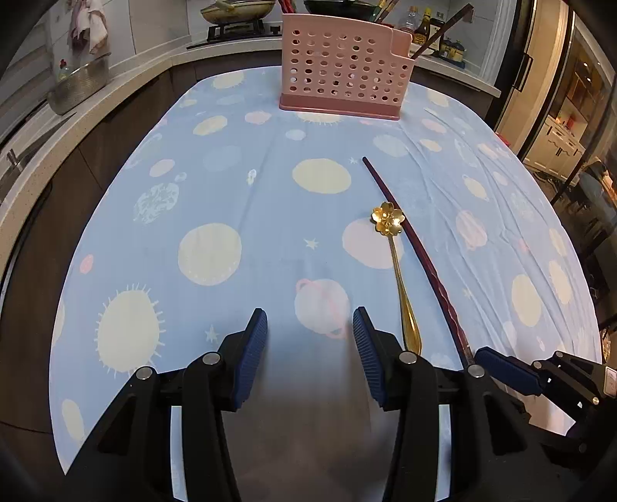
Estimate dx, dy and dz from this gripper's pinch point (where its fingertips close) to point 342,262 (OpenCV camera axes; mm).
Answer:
(23, -27, 33)

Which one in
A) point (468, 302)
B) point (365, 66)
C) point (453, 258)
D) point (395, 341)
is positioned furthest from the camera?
point (365, 66)

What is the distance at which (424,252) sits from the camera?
17.0 centimetres

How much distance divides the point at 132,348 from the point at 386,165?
0.278 metres

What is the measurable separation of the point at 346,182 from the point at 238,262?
12.0cm

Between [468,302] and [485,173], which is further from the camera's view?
[485,173]

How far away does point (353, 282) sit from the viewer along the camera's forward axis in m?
0.156

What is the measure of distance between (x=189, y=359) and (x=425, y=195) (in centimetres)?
24.0

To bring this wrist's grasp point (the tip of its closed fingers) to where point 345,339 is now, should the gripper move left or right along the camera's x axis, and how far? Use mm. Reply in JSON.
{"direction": "right", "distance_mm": 22}

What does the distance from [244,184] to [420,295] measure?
6.67 inches

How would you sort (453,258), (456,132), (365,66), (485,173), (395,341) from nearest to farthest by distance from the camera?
1. (395,341)
2. (453,258)
3. (365,66)
4. (485,173)
5. (456,132)

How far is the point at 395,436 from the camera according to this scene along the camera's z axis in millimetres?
100

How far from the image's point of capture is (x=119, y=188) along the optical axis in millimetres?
195

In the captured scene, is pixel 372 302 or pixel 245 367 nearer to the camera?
pixel 245 367

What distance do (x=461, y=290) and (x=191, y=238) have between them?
212mm

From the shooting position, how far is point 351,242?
0.568ft

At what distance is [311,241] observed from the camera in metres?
0.172

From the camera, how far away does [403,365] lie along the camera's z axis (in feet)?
0.237

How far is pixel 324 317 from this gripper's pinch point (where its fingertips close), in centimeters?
1.6

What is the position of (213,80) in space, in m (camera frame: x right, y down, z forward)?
(-0.192, -0.341, 0.359)

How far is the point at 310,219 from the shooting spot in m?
0.182

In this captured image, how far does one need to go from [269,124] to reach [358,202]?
0.160 metres

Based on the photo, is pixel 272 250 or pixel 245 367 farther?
pixel 272 250

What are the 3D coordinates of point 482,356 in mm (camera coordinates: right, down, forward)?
(118, 72, 118)

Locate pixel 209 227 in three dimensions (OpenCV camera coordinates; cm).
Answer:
(-7.7, -1.7, 17.2)

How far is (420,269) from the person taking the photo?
0.165m

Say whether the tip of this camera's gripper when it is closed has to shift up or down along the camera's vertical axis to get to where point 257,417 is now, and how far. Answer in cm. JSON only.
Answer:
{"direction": "down", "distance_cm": 5.7}
